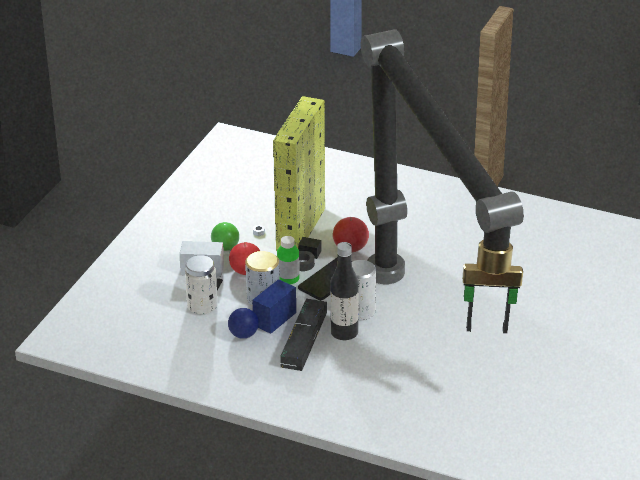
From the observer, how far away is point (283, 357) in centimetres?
381.2

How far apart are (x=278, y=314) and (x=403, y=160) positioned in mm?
2153

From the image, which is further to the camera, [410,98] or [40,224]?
[40,224]

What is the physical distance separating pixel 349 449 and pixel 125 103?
2911 millimetres

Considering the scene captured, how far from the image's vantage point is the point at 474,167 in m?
3.52

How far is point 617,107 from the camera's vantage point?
246.11 inches

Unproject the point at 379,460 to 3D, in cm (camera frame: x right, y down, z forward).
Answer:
(11.9, 44.2, 361.7)

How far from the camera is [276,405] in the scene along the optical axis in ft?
12.25

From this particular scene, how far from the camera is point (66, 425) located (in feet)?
16.25

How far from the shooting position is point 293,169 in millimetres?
4015

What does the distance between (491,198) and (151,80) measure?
3.14 metres

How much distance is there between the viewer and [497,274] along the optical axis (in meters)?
3.53

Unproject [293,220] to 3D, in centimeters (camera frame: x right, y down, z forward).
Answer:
(-6.0, -4.4, 409.8)

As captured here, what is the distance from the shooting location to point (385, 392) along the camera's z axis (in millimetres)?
3763

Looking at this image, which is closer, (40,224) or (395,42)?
(395,42)

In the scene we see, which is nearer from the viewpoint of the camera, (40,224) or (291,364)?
(291,364)

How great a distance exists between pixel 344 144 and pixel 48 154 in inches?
39.25
